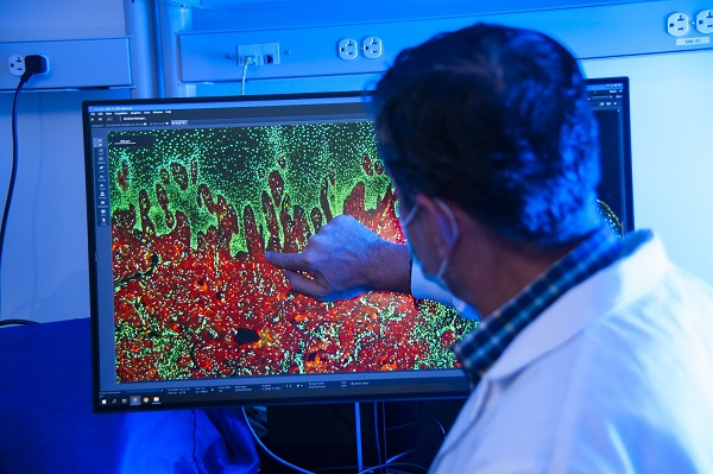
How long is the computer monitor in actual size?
Approx. 70 cm
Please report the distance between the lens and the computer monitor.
Approx. 155 cm
